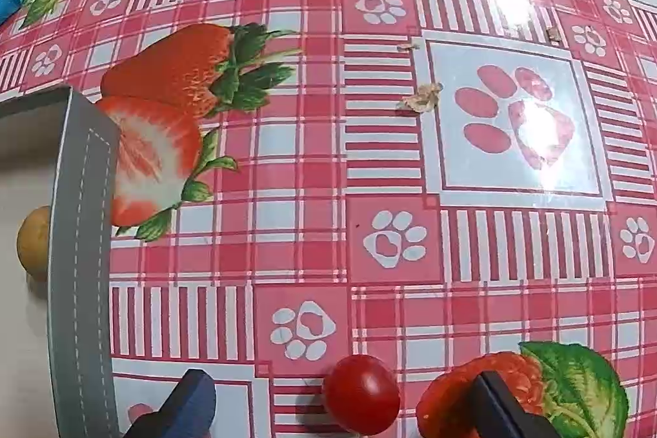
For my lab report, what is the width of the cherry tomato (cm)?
2.1
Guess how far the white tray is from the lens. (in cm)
10.7
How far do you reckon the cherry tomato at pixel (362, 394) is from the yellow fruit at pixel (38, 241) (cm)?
10.8
